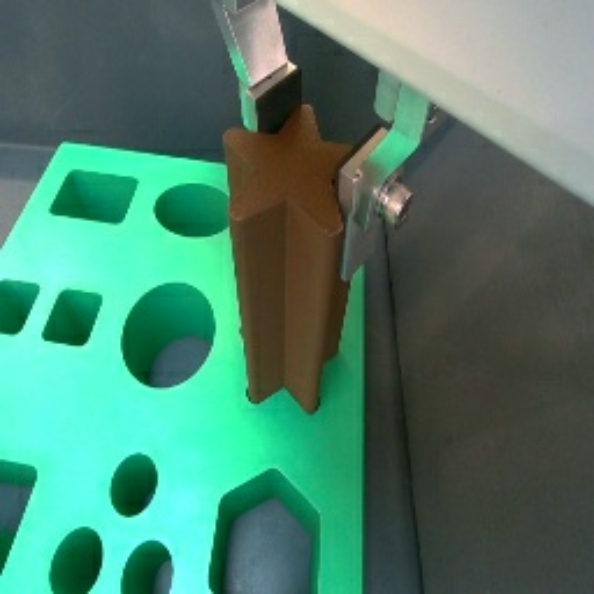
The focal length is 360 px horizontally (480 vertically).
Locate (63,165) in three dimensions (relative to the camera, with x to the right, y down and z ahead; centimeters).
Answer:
(-16.6, -7.2, 26.3)

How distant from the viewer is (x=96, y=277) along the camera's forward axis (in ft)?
0.728

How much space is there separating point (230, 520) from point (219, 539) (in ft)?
0.075

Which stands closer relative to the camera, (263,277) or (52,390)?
(263,277)

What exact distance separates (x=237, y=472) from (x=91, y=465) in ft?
0.233

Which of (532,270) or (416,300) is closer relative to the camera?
(532,270)

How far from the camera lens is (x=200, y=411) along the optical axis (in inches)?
7.46

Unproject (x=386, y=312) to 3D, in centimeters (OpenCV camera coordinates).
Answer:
(7.5, 0.9, 28.3)

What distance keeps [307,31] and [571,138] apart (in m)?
0.259

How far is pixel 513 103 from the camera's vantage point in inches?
2.55

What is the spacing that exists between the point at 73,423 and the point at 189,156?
0.222m

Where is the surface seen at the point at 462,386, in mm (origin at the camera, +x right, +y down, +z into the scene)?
(105, 41, 220)

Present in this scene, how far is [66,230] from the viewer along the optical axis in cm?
23.6

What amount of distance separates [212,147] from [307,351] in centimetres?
23.5

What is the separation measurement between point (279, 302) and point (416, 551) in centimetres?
15.0

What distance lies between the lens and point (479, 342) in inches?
8.72

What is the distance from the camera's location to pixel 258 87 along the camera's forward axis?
131mm

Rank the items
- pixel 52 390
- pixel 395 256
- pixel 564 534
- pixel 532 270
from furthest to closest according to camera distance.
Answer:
pixel 395 256 > pixel 532 270 > pixel 52 390 > pixel 564 534

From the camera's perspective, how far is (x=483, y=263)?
23.7 cm

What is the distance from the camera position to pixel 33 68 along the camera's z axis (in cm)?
31.0

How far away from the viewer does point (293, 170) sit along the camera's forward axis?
12.6 cm

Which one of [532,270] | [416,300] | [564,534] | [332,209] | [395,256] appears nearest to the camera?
[332,209]

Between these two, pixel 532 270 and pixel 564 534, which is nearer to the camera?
pixel 564 534
